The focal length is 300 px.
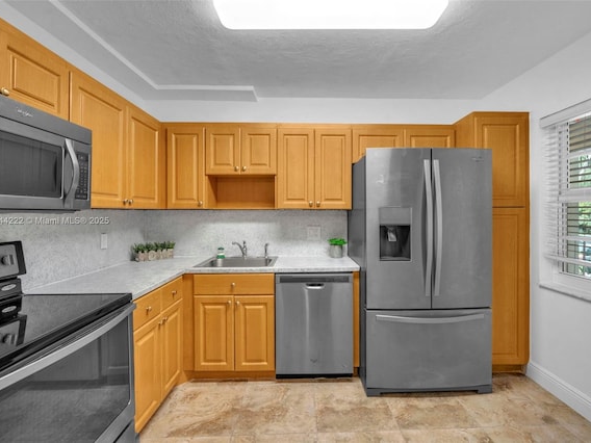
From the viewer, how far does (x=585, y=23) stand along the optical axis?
1.82 m

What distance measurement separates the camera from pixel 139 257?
2.77 meters

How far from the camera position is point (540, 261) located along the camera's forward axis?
2318mm

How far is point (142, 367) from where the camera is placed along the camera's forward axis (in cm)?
181

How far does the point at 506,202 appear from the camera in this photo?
7.86 ft

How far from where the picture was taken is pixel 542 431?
5.98ft

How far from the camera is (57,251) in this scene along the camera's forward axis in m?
2.00

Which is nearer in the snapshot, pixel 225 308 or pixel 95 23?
pixel 95 23

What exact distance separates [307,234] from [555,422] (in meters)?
2.31

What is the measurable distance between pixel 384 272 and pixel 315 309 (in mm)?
623

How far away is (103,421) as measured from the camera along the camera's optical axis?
1.35m

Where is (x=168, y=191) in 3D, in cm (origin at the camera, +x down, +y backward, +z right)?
(-27, -282, -116)

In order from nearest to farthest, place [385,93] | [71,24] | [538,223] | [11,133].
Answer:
1. [11,133]
2. [71,24]
3. [538,223]
4. [385,93]

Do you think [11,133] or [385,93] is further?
[385,93]

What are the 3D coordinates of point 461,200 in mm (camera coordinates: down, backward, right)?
(-158, -2176, 1229)

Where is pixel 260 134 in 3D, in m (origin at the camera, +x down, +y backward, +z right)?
(-0.80, -2.80, -0.32)

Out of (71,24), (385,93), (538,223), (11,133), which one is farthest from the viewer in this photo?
(385,93)

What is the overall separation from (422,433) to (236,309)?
1531 millimetres

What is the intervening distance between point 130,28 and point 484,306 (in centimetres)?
311

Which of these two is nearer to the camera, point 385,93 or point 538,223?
point 538,223

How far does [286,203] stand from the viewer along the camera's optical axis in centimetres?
282

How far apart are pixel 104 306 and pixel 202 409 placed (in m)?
1.21

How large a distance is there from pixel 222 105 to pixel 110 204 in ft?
5.19
